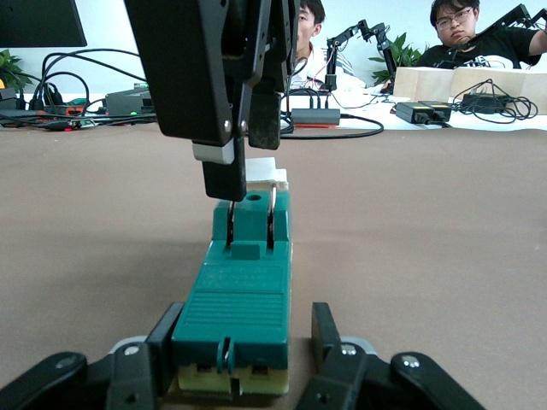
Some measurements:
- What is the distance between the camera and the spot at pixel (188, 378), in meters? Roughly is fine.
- 0.13 m
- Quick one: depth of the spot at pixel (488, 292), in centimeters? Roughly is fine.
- 19 cm
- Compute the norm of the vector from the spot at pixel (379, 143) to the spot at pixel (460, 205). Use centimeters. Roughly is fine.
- 23 cm
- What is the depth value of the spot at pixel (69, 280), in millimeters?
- 202 mm
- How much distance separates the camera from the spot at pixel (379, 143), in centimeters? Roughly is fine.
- 50 cm
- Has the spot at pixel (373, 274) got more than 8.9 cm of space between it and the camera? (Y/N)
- Y
